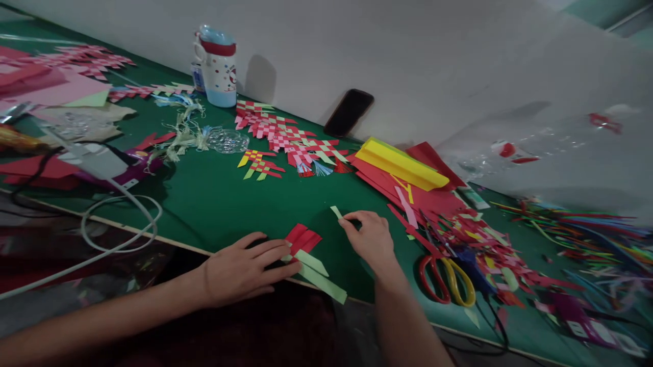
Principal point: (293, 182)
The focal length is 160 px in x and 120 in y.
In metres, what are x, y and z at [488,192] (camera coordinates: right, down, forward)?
(0.762, 0.054, 0.624)

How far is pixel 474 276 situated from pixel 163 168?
28.05 inches

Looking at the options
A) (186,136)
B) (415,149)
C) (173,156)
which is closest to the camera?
(173,156)

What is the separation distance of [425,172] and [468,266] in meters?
0.300

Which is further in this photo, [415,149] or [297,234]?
[415,149]

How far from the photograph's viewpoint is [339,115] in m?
0.489

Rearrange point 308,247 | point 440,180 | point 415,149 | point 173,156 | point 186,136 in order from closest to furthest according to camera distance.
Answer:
point 308,247 < point 173,156 < point 186,136 < point 440,180 < point 415,149

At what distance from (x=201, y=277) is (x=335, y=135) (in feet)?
1.829

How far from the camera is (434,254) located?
353 mm

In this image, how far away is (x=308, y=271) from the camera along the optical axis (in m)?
0.268

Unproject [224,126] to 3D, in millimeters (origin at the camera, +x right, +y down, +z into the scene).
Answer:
(-187, -197, 430)

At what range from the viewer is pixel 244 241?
0.250 metres

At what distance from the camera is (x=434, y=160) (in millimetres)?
488

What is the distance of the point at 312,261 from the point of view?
0.275 m

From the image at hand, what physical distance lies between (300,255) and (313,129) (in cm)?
47.6

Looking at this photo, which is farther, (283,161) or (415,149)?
(415,149)

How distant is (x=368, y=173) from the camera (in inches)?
18.29

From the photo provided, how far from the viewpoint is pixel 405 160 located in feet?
1.499

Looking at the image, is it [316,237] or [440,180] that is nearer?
[316,237]

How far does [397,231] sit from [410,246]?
4.4 cm

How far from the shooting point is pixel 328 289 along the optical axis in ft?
0.851

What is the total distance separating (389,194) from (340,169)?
0.160 metres

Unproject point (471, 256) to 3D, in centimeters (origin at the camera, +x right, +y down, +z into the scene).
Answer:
(40.6, 22.6, 36.4)
